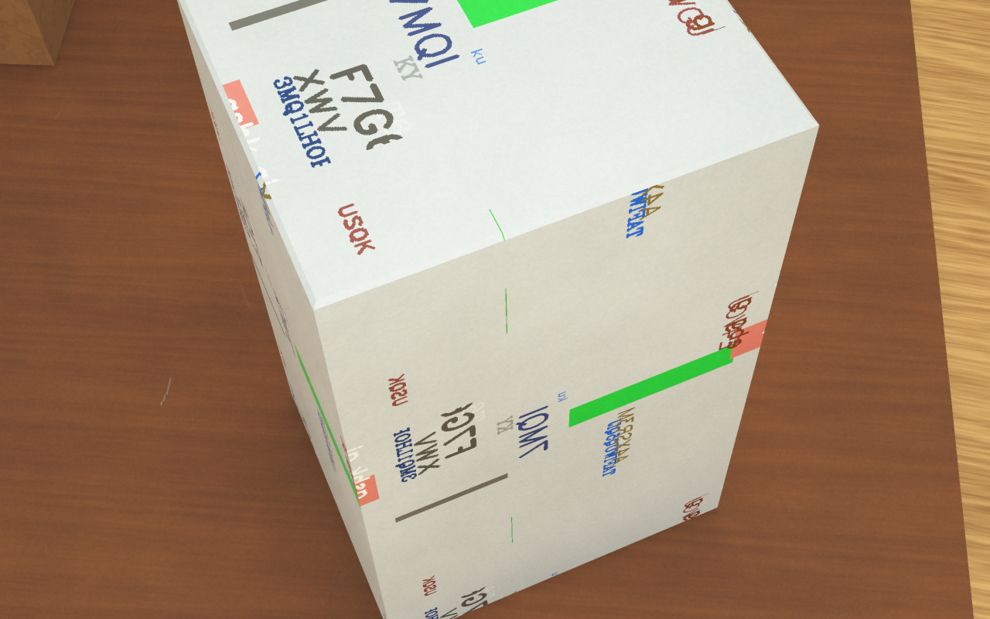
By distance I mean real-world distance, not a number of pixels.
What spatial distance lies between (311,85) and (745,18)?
21.5cm

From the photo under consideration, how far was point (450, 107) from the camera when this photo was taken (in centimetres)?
20.4

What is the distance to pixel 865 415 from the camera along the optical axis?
0.324 meters

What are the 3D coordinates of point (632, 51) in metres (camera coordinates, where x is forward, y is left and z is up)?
(0.209, -0.020, 0.038)

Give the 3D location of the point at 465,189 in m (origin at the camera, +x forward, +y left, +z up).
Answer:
(0.196, 0.004, 0.017)

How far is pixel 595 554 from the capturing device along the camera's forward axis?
0.994ft

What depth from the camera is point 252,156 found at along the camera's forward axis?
7.87 inches

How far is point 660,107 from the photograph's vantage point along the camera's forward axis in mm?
203

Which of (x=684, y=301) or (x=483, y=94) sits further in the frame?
(x=684, y=301)

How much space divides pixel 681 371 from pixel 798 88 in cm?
15.6

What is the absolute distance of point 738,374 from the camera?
0.851ft

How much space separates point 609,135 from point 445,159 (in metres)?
0.024

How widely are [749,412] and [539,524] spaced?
7.2 centimetres

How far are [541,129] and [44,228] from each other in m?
0.198

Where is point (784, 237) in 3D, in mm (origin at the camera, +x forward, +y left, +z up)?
(224, -46, 12)

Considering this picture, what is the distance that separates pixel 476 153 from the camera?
0.199 metres

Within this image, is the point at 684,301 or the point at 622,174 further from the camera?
the point at 684,301

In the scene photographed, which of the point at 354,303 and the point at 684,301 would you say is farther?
the point at 684,301

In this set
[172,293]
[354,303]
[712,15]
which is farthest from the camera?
[172,293]

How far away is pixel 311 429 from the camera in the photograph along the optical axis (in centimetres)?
30.2

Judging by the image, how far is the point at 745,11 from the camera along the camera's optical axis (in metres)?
0.394

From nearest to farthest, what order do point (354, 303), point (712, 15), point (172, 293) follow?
1. point (354, 303)
2. point (712, 15)
3. point (172, 293)
